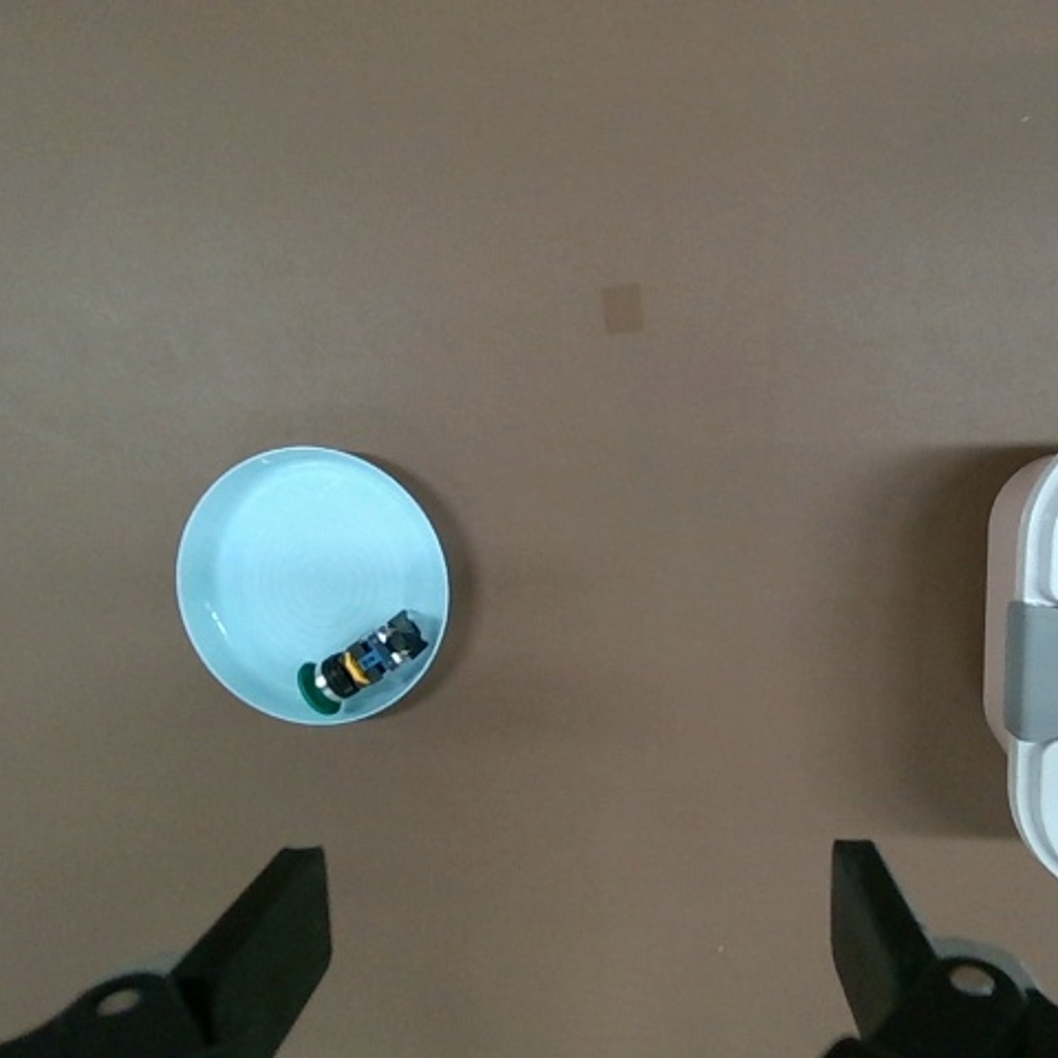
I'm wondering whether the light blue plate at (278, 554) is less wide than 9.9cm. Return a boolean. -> False
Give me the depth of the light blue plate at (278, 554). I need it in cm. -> 57.1
